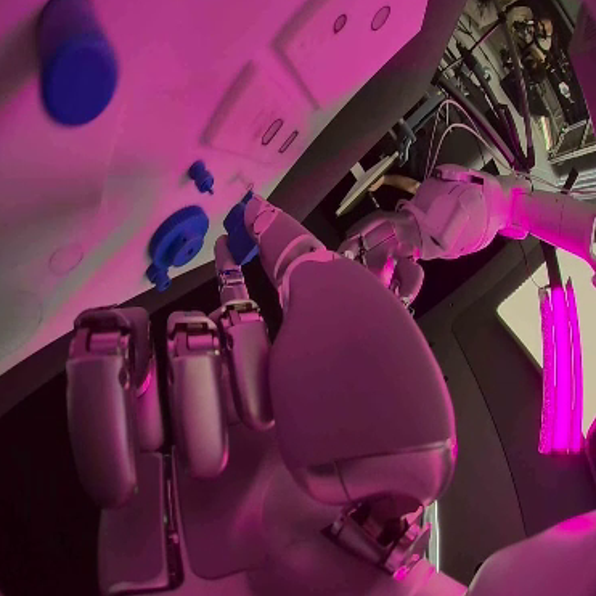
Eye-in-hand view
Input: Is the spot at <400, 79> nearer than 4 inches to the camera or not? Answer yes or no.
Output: No.
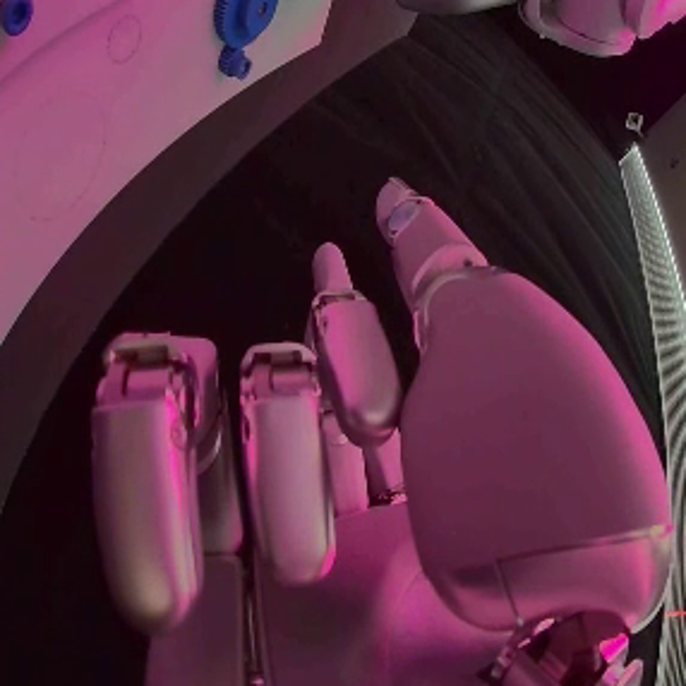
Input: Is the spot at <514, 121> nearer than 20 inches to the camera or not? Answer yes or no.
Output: No.
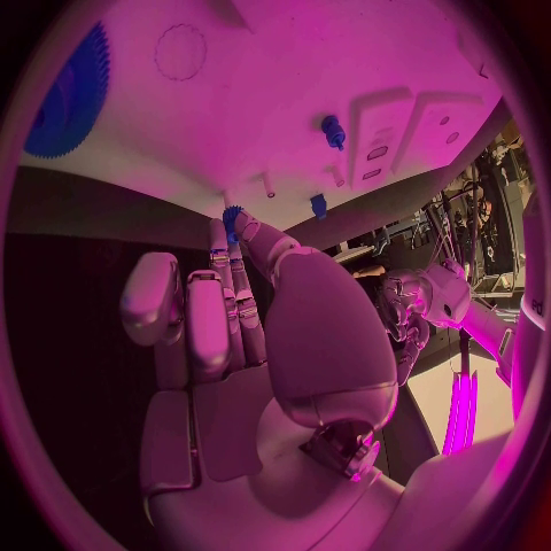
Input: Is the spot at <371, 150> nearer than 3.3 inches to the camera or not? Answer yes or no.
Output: No.
